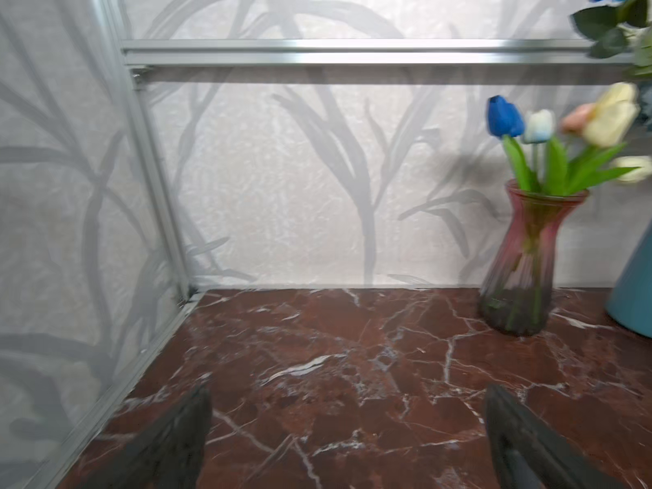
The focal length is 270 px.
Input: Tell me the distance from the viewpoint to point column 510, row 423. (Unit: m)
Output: roughly 0.074 metres
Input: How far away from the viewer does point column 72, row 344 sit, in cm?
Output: roughly 39.4 centimetres
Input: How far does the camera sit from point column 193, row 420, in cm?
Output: roughly 8.8 centimetres
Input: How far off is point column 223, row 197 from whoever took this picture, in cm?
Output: roughly 54.4 centimetres
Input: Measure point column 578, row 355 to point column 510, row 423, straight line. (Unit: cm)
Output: roughly 45.4 centimetres
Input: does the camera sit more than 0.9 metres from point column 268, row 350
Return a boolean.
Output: false
